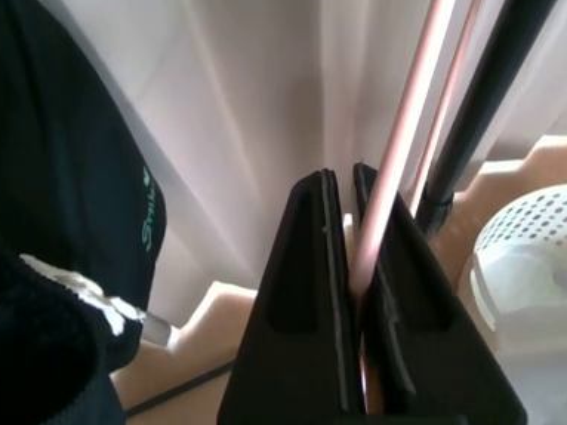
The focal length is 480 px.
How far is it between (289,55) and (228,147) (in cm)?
19.2

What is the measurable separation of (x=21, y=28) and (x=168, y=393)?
3.259 ft

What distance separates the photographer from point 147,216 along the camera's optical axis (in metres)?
0.550

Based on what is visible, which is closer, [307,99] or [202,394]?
[307,99]

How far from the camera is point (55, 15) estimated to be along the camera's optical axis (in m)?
0.407

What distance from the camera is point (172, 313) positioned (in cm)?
109.9

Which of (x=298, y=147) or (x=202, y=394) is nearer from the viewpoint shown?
(x=298, y=147)

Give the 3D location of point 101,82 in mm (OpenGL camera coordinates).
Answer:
(-164, 119, -447)

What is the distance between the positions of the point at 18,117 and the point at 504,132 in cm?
101.0

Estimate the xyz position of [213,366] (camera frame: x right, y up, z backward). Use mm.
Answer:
(-164, -366, -1171)

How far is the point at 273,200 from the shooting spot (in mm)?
942

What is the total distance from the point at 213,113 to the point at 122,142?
178 mm

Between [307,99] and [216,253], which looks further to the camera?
[216,253]

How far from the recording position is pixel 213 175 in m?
0.731

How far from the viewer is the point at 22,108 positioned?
0.312 metres

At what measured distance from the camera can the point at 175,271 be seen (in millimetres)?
994

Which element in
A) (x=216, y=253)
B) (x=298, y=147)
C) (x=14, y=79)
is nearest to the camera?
(x=14, y=79)

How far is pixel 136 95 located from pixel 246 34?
141mm

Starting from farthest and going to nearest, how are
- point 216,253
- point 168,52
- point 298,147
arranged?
point 216,253 → point 298,147 → point 168,52

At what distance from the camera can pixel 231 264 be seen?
1.048 metres

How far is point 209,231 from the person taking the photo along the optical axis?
87.0 centimetres

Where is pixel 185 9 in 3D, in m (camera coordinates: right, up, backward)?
(-0.097, 0.202, -0.486)

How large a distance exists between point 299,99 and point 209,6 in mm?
190
